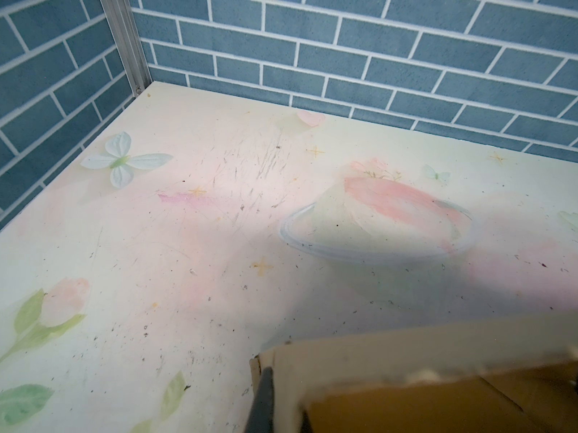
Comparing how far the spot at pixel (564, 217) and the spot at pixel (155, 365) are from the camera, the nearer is the spot at pixel (155, 365).
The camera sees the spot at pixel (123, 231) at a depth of 10.8 in.
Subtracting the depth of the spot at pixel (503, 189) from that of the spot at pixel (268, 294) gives -6.4 in.
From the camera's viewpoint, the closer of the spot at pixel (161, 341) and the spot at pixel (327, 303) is the spot at pixel (161, 341).
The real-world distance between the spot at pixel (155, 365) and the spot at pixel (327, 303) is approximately 6.7 in.
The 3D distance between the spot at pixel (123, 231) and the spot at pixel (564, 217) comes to 24.2 in.
